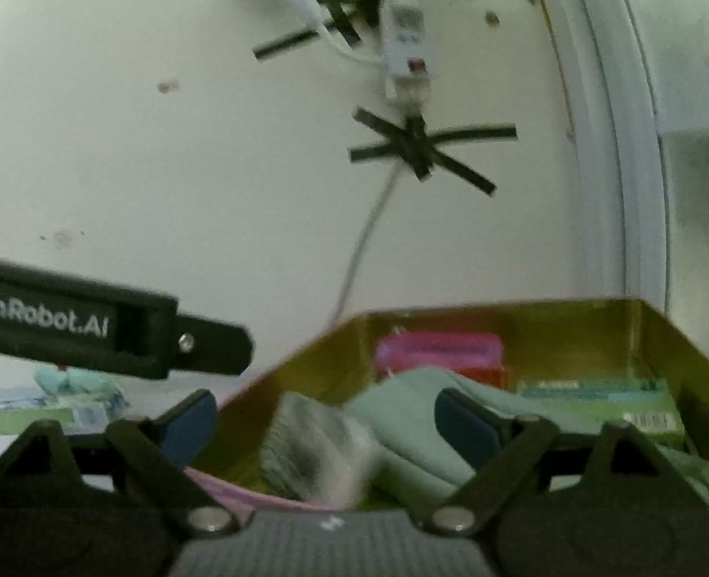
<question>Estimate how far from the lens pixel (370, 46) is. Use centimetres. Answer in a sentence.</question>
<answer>In camera coordinates, pixel (370, 46) has a depth of 46.5 cm.</answer>
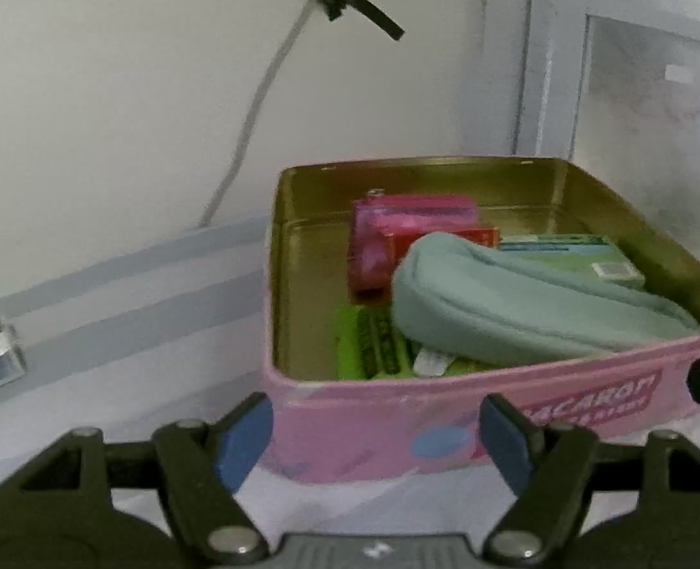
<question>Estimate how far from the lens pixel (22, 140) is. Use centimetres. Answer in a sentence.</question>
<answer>In camera coordinates, pixel (22, 140) has a depth of 35.1 cm.</answer>
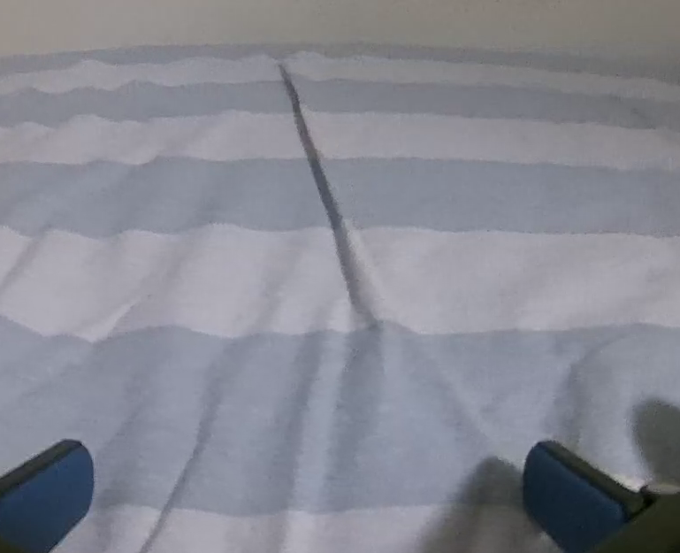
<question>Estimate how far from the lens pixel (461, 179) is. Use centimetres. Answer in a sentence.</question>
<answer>In camera coordinates, pixel (461, 179) has a depth of 28.1 cm.</answer>
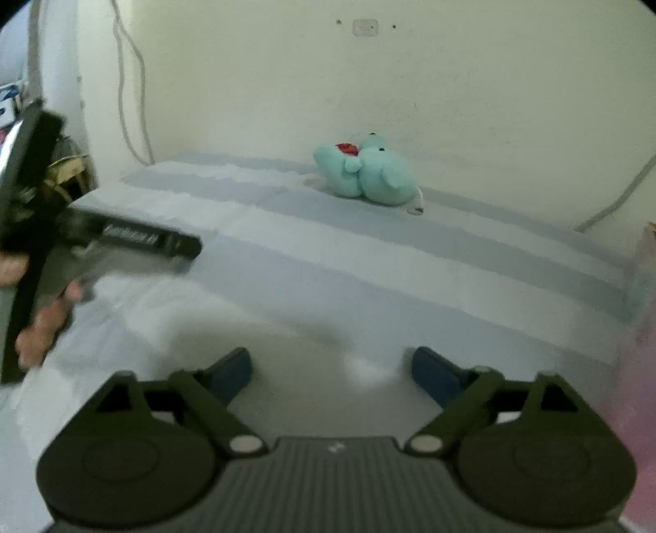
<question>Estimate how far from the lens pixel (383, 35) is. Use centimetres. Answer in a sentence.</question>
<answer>In camera coordinates, pixel (383, 35) has a depth of 28.9 cm.</answer>
